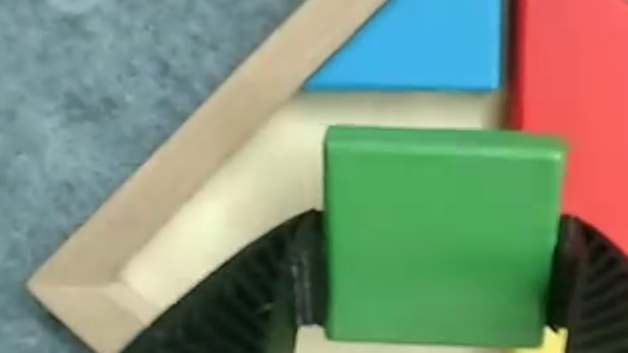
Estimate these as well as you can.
Width across the green square, please.
(A) 3.5 centimetres
(B) 5.3 centimetres
(A) 3.5 centimetres

dist the green square near x=441, y=231 to the tray near x=277, y=61?
(A) 6.0 centimetres
(B) 4.1 centimetres
(C) 8.7 centimetres
(D) 12.5 centimetres
(B) 4.1 centimetres

From where this photo was taken, how far away is the tray?
(A) 131.5 centimetres
(B) 27.2 centimetres
(C) 12.4 centimetres
(D) 59.9 centimetres
(C) 12.4 centimetres

